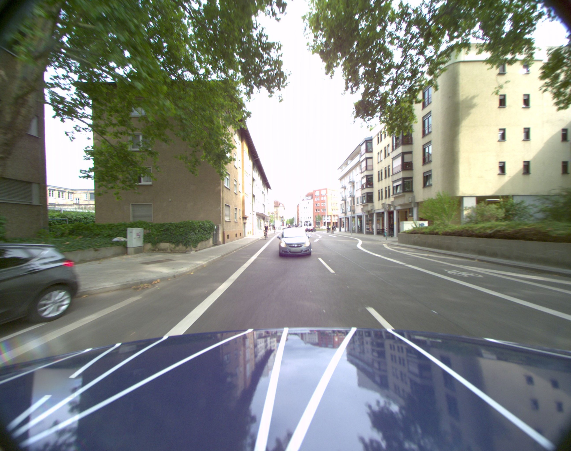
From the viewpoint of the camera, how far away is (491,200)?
1914 cm

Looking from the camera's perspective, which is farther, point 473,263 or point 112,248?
point 112,248

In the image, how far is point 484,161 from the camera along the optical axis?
15862mm

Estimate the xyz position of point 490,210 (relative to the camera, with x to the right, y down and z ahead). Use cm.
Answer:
(1113, -95, 1097)

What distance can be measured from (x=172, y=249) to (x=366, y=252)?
1106 cm

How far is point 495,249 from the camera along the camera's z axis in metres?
8.73

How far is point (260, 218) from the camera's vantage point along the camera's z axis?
135 ft

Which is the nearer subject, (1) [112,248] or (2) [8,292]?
(2) [8,292]

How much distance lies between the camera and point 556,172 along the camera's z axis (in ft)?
52.9

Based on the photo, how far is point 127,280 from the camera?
6391 millimetres

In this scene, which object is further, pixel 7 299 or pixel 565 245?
pixel 565 245

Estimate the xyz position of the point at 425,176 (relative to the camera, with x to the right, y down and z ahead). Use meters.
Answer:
(13.12, -4.85, 18.89)

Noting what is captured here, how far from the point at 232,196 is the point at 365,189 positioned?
2048 centimetres

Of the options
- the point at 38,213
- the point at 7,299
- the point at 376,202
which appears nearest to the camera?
the point at 7,299

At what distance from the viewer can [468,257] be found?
381 inches

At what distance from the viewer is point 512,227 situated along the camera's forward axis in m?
8.79

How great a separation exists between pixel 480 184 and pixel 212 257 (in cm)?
2063

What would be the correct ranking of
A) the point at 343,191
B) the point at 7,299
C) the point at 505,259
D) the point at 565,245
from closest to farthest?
the point at 7,299 → the point at 565,245 → the point at 505,259 → the point at 343,191

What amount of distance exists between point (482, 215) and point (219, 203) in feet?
56.3

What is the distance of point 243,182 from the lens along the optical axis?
24.1 metres

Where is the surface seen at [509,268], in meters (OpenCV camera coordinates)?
(8.45, 1.56, 7.61)

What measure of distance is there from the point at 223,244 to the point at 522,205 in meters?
21.6

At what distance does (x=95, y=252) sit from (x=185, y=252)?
3.60m
